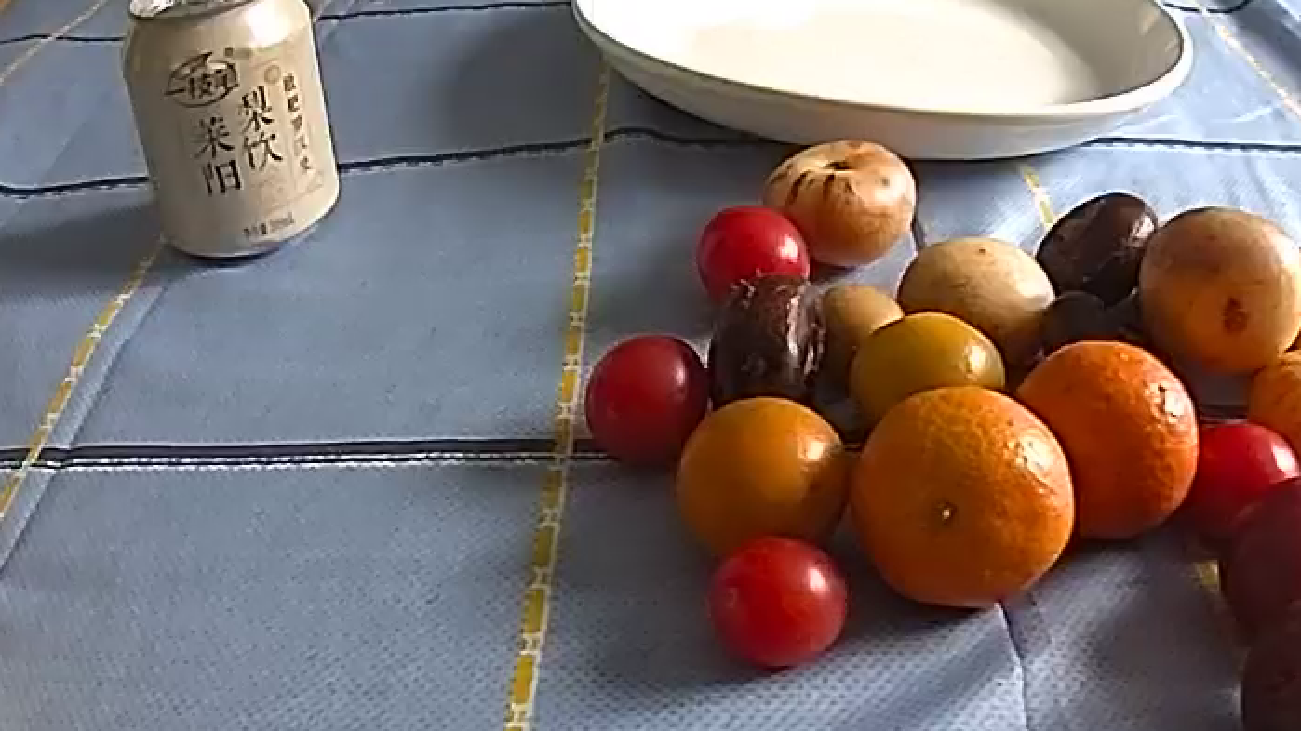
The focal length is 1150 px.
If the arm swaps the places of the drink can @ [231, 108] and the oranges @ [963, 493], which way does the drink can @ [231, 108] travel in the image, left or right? right
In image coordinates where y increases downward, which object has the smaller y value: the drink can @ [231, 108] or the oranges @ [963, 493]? the drink can
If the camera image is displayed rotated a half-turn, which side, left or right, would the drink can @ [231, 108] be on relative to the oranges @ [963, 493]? right
